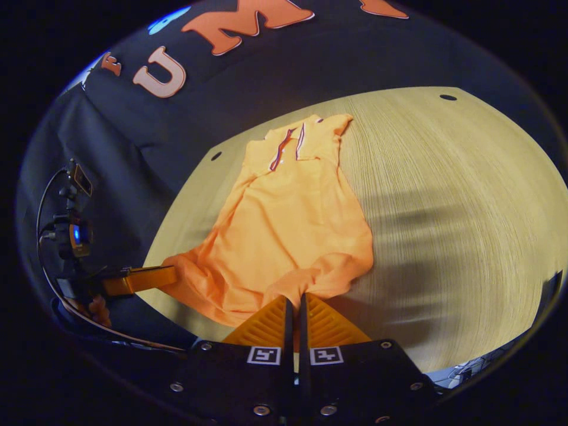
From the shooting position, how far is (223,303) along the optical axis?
0.186 meters

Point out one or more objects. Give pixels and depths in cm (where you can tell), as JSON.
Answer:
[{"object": "table", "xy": [475, 207]}, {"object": "shirt", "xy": [286, 225], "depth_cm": 23.2}]

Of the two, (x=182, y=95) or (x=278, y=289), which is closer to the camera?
(x=278, y=289)

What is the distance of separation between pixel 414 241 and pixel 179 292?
0.272m

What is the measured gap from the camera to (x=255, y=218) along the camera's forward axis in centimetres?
26.2

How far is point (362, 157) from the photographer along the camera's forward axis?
0.255 metres

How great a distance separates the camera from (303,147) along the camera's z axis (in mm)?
326

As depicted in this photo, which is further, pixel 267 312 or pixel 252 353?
pixel 267 312

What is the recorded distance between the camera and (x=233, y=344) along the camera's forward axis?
0.064 meters

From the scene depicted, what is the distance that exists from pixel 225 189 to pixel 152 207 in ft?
2.728

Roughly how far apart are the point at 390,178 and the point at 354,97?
45.2 cm

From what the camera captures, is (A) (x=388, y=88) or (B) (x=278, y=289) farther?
(A) (x=388, y=88)

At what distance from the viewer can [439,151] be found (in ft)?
0.616

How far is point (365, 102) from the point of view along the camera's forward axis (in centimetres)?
40.7

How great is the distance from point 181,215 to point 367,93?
2.218 ft

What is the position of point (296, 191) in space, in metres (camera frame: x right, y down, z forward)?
(0.017, -0.033, 0.264)

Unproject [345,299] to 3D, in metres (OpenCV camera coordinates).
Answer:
(0.054, 0.087, 0.147)

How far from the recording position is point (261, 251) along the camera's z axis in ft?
0.729
